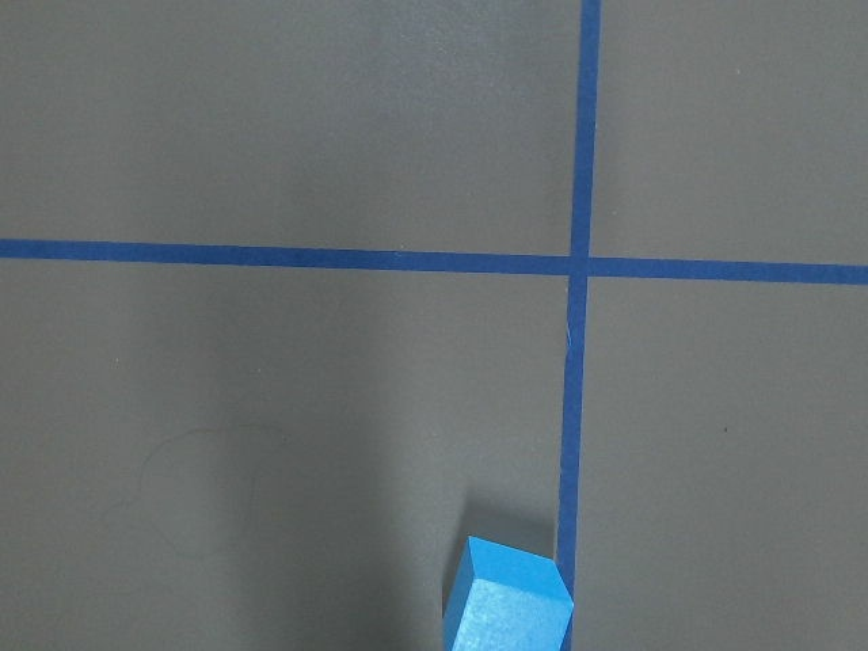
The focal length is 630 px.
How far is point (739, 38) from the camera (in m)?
0.325
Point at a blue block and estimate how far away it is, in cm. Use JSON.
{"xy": [510, 604], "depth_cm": 28.9}
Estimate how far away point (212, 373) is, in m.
0.335
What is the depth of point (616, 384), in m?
0.335
